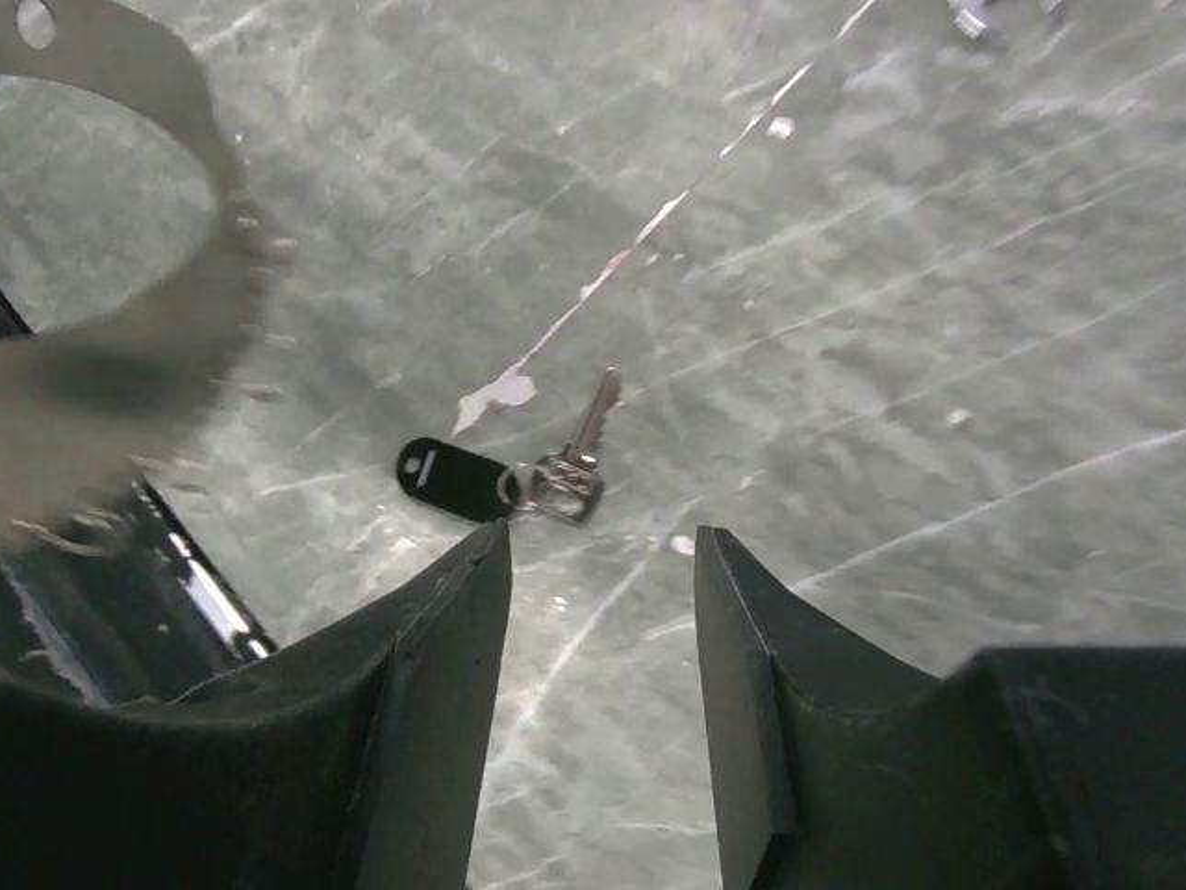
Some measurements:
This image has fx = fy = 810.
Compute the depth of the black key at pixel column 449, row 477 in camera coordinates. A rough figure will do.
approx. 28 centimetres

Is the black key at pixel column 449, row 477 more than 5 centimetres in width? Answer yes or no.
no

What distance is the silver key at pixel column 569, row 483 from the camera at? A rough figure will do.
approx. 27 centimetres

